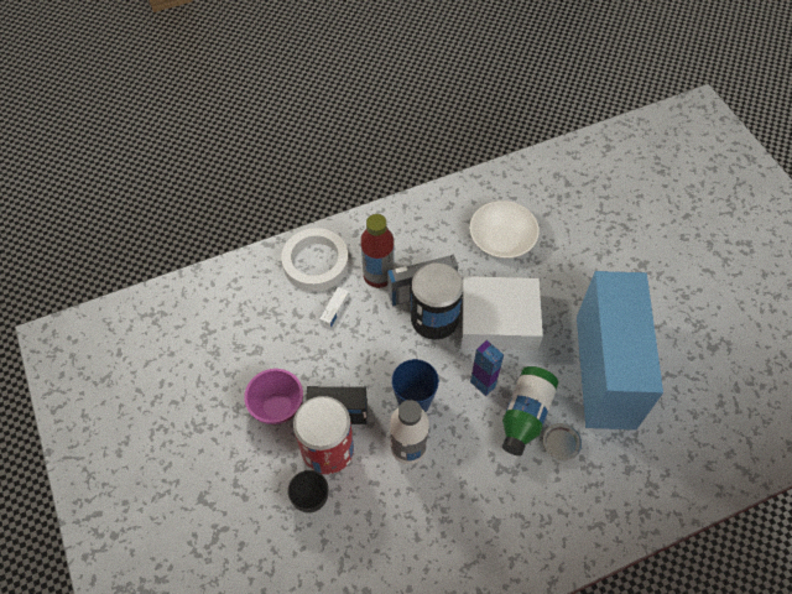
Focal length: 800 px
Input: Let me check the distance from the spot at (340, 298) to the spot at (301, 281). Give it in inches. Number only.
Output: 2.7
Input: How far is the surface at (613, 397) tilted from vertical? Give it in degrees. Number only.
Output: 0
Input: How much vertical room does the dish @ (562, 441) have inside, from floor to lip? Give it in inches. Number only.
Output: 0.3
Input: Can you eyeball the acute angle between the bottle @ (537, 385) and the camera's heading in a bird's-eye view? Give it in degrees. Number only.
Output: 24
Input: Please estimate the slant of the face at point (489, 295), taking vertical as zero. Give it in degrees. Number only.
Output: 90
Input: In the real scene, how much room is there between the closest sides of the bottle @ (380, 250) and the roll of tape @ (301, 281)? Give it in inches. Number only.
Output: 1.0
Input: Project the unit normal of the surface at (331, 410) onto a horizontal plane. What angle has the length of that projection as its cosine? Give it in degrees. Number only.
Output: 90
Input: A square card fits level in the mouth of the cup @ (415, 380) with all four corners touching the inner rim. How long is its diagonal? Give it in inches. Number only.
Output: 2.5
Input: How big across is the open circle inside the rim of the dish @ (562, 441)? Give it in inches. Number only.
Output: 2.0
